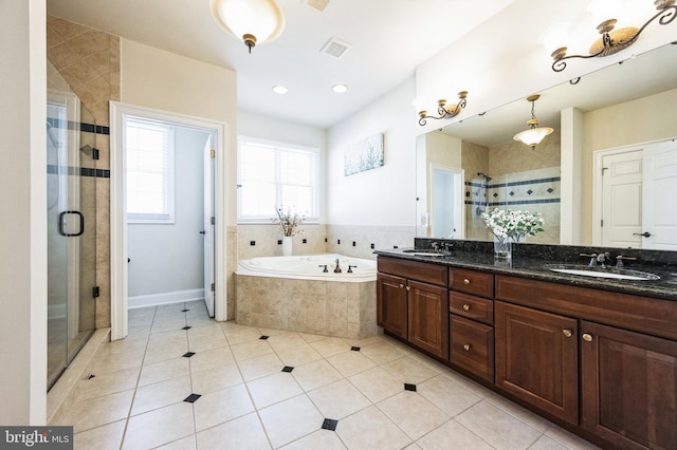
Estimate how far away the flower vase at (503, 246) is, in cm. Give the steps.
Endpoints: (502, 236), (502, 258)
Physical size ≈ 15.5 cm
Size in the image = 258 − 236 = 22 px
Focal length ≈ 260 px
Depth = focal length × physical size / size in the image = 260 × 15.5 / 22 = 183.2 cm
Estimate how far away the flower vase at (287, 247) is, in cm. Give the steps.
Endpoints: (287, 236), (287, 256)
Physical size ≈ 29.8 cm
Size in the image = 256 − 236 = 20 px
Depth = focal length × physical size / size in the image = 260 × 29.8 / 20 = 387.4 cm
